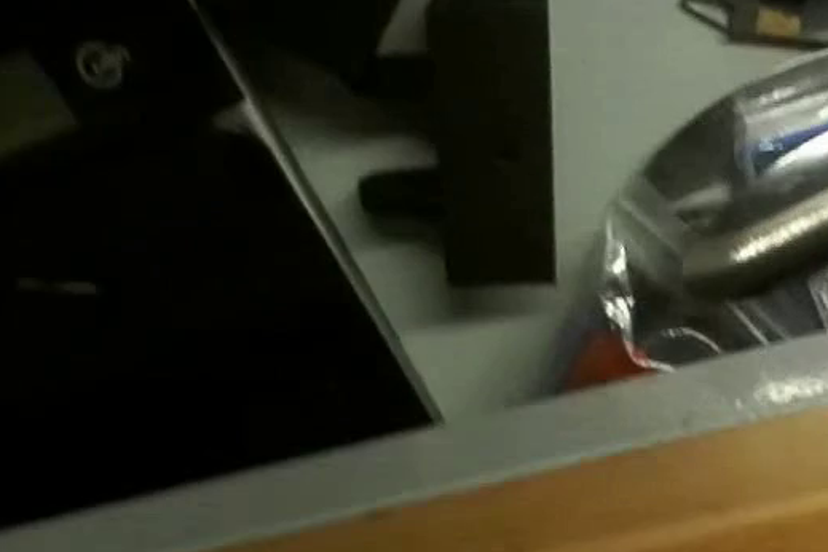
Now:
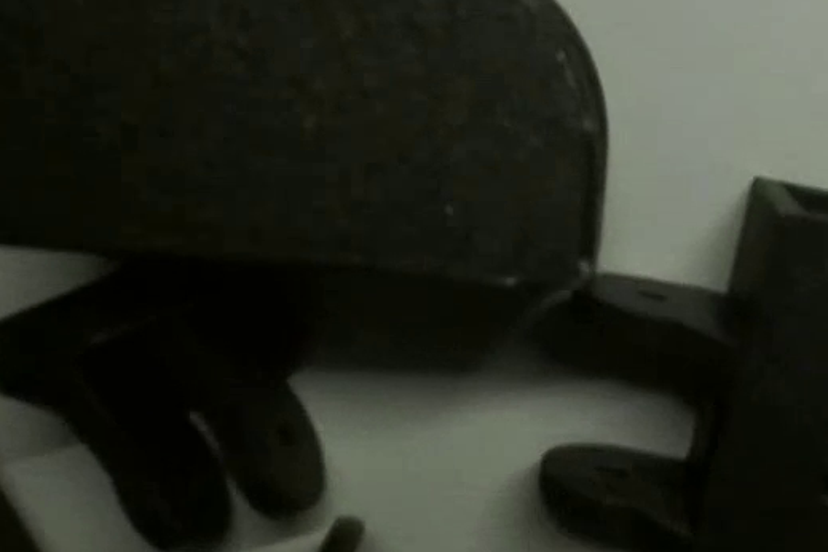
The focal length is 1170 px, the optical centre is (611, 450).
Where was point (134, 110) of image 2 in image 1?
out of view
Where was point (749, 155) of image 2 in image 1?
out of view
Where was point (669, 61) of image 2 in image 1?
out of view
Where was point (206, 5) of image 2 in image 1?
out of view
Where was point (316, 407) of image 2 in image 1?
out of view
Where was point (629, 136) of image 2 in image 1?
out of view
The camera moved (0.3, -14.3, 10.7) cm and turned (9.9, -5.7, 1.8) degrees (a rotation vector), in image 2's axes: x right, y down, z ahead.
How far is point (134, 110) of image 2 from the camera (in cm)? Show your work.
Match in image 1: out of view, so can't triangulate
Estimated depth: about 14.6 cm
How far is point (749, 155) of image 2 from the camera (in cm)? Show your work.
Match in image 1: out of view, so can't triangulate
Estimated depth: about 19.2 cm
